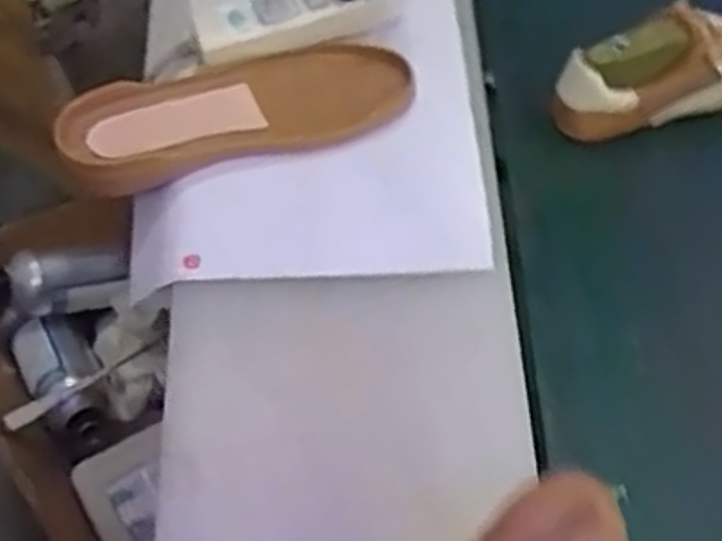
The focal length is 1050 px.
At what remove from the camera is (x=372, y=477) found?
81.8 centimetres

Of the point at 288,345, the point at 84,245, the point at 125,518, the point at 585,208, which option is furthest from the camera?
the point at 84,245

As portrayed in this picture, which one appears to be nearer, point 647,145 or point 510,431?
point 510,431

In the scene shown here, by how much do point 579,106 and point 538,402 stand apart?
26.3 centimetres

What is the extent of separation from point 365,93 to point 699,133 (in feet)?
1.008

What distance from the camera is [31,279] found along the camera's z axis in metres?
1.289

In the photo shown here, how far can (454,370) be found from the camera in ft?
2.581

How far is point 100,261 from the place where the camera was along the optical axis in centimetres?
137.8

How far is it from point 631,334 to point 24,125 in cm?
86.9

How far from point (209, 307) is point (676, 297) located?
1.194ft

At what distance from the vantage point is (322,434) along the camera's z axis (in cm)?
80.7

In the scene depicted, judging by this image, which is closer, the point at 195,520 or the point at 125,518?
the point at 195,520

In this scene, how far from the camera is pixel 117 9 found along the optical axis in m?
1.165

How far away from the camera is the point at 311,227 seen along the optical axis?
79.7cm

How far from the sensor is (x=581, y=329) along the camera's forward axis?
79.3cm

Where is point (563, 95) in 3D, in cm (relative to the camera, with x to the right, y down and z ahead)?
(16.9, -14.6, 87.1)

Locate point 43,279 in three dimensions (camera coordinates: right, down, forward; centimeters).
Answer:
(-38.8, 1.1, 129.8)

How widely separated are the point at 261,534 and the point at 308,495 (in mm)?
49

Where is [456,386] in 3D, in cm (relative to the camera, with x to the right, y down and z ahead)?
(7.3, 8.8, 79.1)

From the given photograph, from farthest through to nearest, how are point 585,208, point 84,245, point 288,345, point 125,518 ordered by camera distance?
point 84,245 → point 125,518 → point 585,208 → point 288,345

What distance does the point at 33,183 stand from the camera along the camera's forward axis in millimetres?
2011

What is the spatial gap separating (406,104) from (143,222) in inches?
8.84
